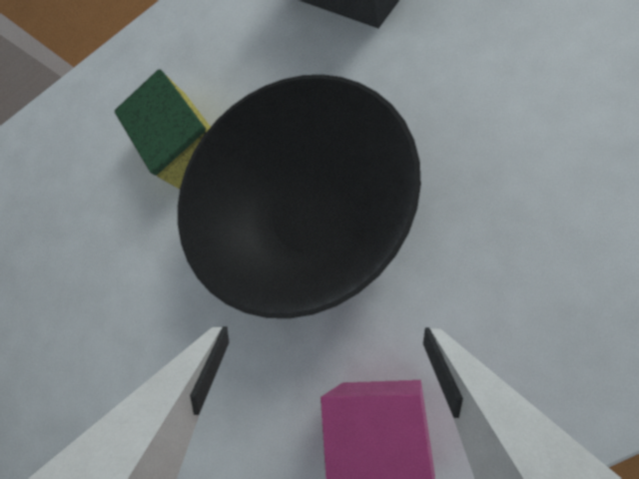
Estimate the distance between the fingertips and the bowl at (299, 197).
about 15.8 centimeters
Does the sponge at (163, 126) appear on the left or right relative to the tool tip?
left
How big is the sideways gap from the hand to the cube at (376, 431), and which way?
2.4 centimeters right
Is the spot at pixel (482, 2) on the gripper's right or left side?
right
